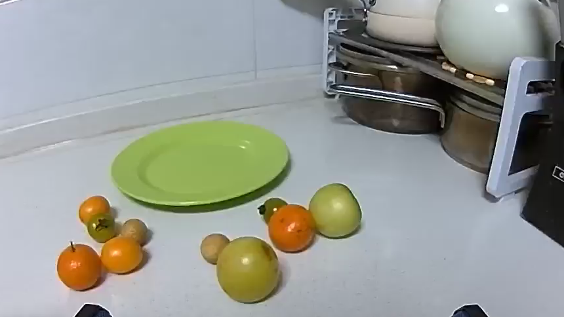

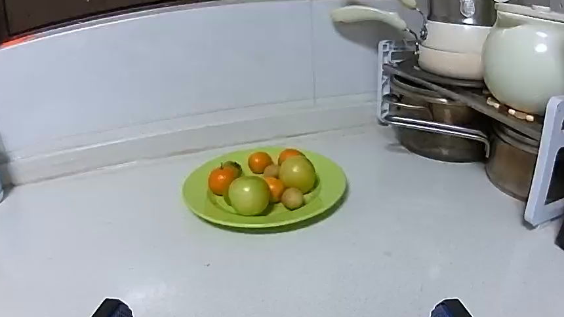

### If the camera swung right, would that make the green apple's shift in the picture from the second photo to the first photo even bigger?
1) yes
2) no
2

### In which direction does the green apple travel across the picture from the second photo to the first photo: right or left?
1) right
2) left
1

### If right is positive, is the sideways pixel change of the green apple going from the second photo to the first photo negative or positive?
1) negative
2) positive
2

